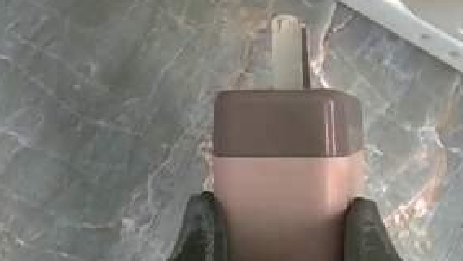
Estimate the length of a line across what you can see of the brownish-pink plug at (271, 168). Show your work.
True span ~ 2.9 cm
Edge pixels: (214, 168), (364, 168)
Span in the image = 364 - 214 = 150 px
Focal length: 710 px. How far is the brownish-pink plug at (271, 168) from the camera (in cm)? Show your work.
Depth = focal length * true span / span in the image = 710 * 2.9 / 150 = 13.7 cm
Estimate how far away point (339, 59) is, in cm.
24.7
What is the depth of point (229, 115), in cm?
13.3
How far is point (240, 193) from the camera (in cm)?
13.4
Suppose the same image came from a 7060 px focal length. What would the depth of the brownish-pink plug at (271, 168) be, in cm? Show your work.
Depth = focal length * true span / span in the image = 7060 * 2.9 / 150 = 136.5 cm
